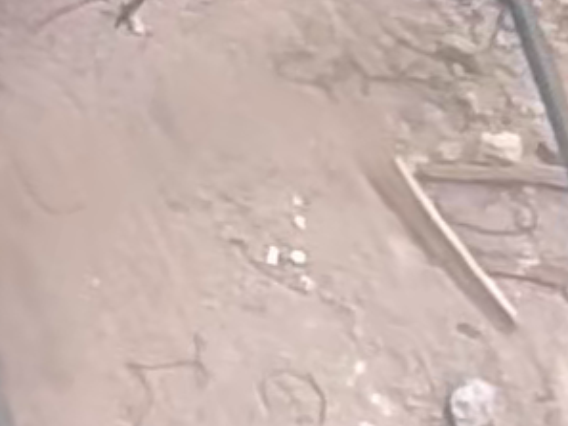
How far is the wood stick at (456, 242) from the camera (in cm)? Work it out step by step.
Opposite edges: (393, 159), (514, 326)
True span ≈ 8.1 cm
Apparent span = √((514 − 393)² + (326 − 159)²) = 206 px
Focal length ≈ 1350 px
Distance from the camera = focal length × true span ÷ apparent span = 1350 × 8.1 ÷ 206 = 53.1 cm
